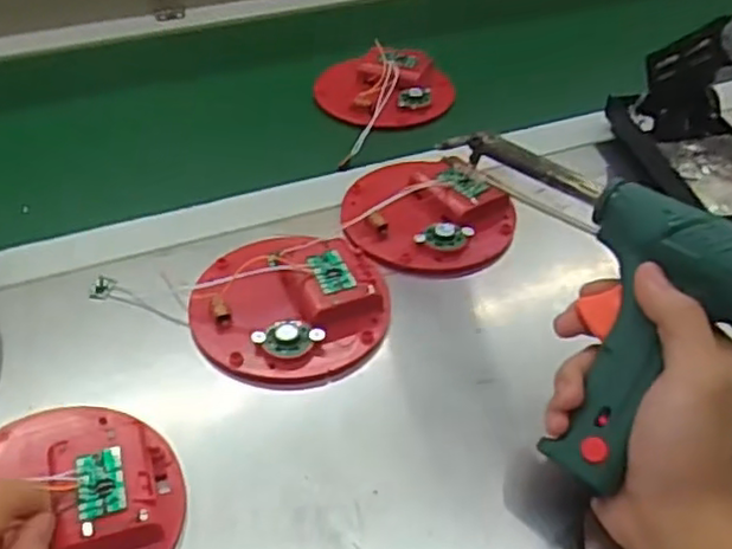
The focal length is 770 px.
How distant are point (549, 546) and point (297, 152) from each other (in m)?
0.394

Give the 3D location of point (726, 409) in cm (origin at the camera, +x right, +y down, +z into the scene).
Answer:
(15.9, 6.0, 34.0)

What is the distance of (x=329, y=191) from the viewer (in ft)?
1.914

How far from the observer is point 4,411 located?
43.3cm

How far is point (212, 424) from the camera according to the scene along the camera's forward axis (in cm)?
42.6

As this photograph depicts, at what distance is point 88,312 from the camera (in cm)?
48.9

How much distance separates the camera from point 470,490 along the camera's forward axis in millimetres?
398

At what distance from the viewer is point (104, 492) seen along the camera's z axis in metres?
0.363

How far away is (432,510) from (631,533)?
95 mm

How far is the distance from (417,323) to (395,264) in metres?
0.054

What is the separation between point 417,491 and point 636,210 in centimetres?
18.0

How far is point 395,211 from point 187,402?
201mm

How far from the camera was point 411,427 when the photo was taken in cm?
42.8

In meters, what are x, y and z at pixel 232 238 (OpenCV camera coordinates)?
(-0.093, -0.025, 0.541)

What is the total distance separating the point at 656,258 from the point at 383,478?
6.95 inches

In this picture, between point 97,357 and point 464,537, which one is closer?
point 464,537

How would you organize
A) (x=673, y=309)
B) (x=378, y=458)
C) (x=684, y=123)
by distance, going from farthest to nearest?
1. (x=684, y=123)
2. (x=378, y=458)
3. (x=673, y=309)

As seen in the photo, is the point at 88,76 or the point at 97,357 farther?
the point at 88,76

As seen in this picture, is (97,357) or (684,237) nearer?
(684,237)

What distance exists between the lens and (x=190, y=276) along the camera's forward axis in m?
0.514

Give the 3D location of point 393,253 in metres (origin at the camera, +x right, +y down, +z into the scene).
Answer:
(0.019, -0.014, 0.523)

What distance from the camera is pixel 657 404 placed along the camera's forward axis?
1.134ft

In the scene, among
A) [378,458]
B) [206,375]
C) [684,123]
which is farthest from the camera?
[684,123]
